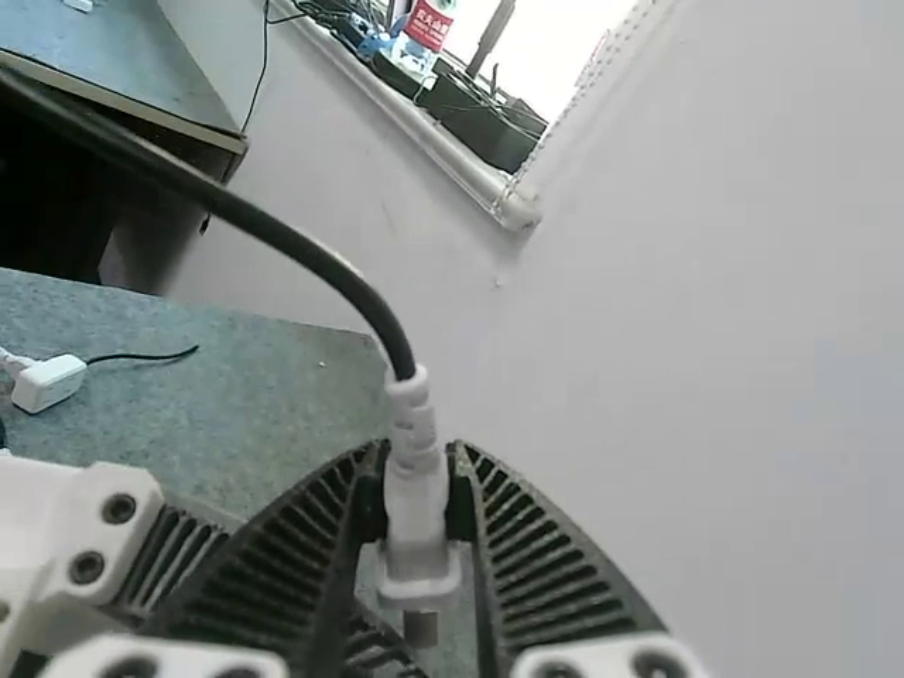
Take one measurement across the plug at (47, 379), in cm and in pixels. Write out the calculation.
Real size ~ 3.2 cm
Opposite edges: (39, 362), (58, 401)
Apparent size = sqrt((58 - 39)**2 + (401 - 362)**2) = 43 px
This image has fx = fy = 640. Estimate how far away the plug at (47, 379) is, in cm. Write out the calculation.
Distance = focal length * real size / apparent size = 640 * 3.2 / 43 = 47.6 cm
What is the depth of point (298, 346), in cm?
72.0
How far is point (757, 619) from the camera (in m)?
0.465
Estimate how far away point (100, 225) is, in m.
1.369
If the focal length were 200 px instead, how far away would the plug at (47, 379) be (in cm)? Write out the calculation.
Distance = focal length * real size / apparent size = 200 * 3.2 / 43 = 14.9 cm
